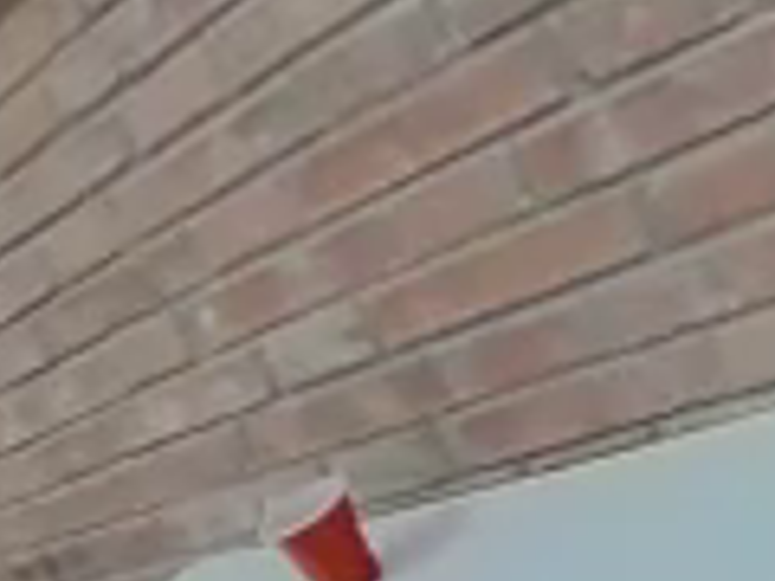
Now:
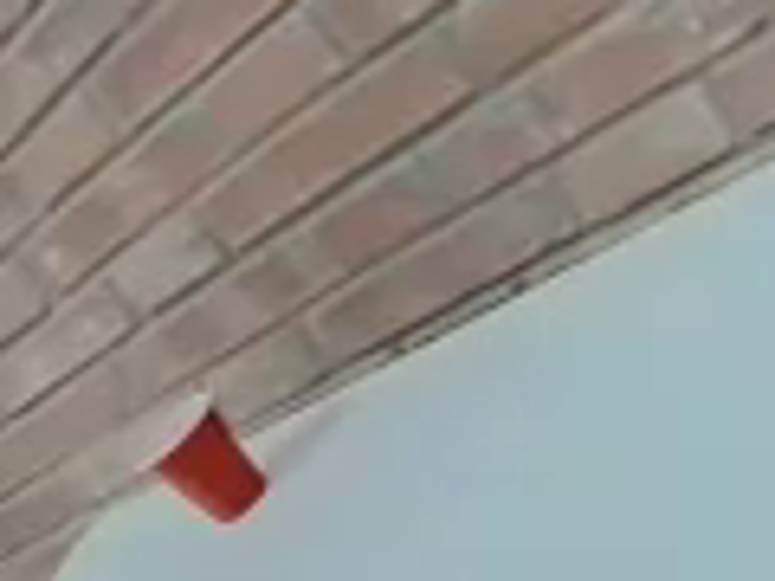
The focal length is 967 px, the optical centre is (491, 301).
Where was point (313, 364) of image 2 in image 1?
[439, 466]
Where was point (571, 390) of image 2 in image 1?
[704, 551]
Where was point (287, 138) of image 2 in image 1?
[465, 258]
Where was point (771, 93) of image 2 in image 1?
out of view
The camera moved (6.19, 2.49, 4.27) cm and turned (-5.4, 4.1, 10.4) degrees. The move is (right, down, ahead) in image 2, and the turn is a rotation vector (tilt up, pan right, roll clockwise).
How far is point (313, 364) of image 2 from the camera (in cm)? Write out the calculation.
Match in image 1: (439, 466)
Lens distortion: small
Corrected for the turn = (439, 466) rotated by (5.4, -4.1, -10.4) degrees = (393, 387)
Disparity in x = 393 − 313 = 80 px
Pixels from centre = 393 − 491 = -98 px
Depth = (focal length × move right − pixels from centre × move ahead) ÷ disparity = (967 × 6.19 − (-98) × 4.27) ÷ 80 = (5985.73 − (-418.46)) ÷ 80 = 6404.19 ÷ 80 = 80.1 cm
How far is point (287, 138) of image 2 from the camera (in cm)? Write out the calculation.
Match in image 1: (465, 258)
Lens distortion: small
Corrected for the turn = (465, 258) rotated by (5.4, -4.1, -10.4) degrees = (380, 178)
Disparity in x = 380 − 287 = 93 px
Pixels from centre = 380 − 491 = -111 px
Depth = (focal length × move right − pixels from centre × move ahead) ÷ disparity = (967 × 6.19 − (-111) × 4.27) ÷ 93 = (5985.73 − (-473.97)) ÷ 93 = 6459.7 ÷ 93 = 69.5 cm
